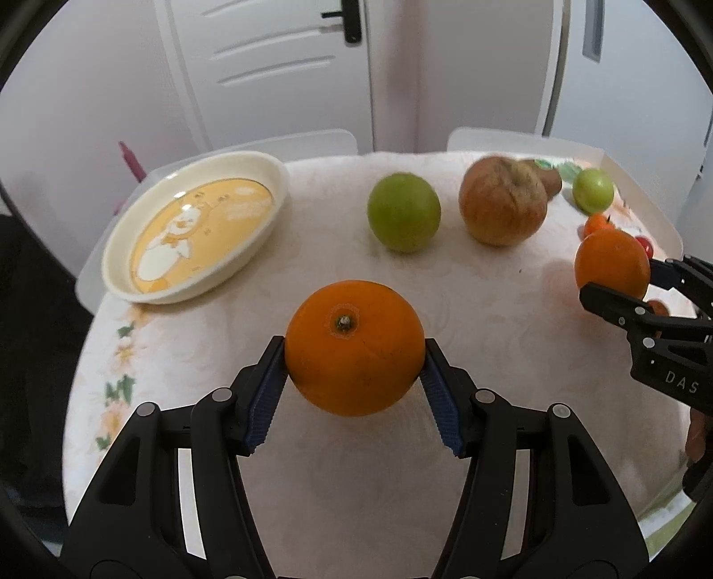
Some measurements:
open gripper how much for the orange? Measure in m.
0.052 metres
